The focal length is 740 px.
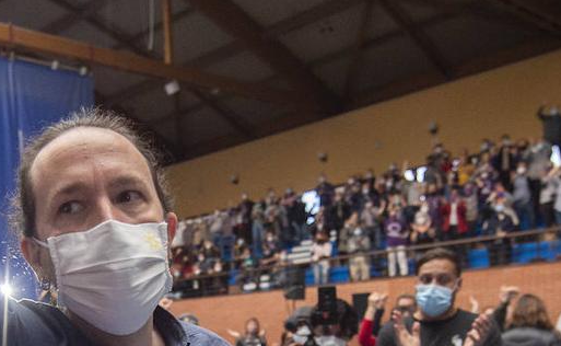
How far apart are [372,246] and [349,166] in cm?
457

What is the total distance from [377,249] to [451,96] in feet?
15.3

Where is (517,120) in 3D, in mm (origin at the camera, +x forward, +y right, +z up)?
(16351, 5311, 1148)

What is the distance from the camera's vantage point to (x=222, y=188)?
2270cm

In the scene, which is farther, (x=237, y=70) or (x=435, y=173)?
(x=237, y=70)

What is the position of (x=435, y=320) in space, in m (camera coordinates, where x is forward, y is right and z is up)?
(3.50, 0.75, -0.71)

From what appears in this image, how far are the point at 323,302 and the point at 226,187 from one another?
1928cm

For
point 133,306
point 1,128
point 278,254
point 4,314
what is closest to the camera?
point 4,314

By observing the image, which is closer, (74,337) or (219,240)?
(74,337)

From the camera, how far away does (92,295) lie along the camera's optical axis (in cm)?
103

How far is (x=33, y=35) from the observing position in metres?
13.1

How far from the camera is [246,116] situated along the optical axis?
72.4 ft

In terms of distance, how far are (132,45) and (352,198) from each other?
21.9 feet

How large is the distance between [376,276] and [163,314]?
43.8 ft

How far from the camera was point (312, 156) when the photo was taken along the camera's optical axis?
66.8 ft

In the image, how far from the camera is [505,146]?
13975mm

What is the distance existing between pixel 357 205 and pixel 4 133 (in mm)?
7777

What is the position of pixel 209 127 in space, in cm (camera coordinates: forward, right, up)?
(2313, -211, 134)

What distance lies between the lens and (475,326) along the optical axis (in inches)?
123

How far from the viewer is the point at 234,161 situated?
22510 millimetres

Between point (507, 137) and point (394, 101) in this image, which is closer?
point (507, 137)

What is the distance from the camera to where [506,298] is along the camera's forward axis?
6405 millimetres

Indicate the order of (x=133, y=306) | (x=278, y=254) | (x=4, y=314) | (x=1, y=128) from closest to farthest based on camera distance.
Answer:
(x=4, y=314) → (x=133, y=306) → (x=1, y=128) → (x=278, y=254)
